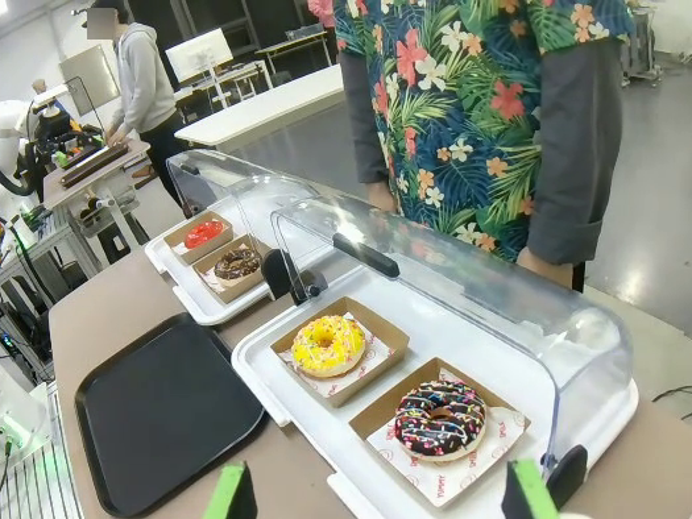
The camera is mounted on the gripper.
Prompt: Ignore everything else; how wide is the yellow donut seen at [328, 348]?
[A] 0.261 m
[B] 0.093 m
[C] 0.156 m
Response: B

Prompt: Depth estimate for the yellow donut seen at [328, 348], please.
[A] 0.598 m
[B] 0.291 m
[C] 2.532 m
[D] 1.230 m
Response: A

Prompt: Let me check the distance from the black tray seen at [165, 409] to the yellow donut seen at [328, 348].
[A] 0.119 m
[B] 1.262 m
[C] 0.574 m
[D] 0.261 m
Response: D

Prompt: The black tray seen at [165, 409] is how far from the camera?
[A] 2.890 m
[B] 6.141 m
[C] 1.360 m
[D] 0.640 m
Response: D

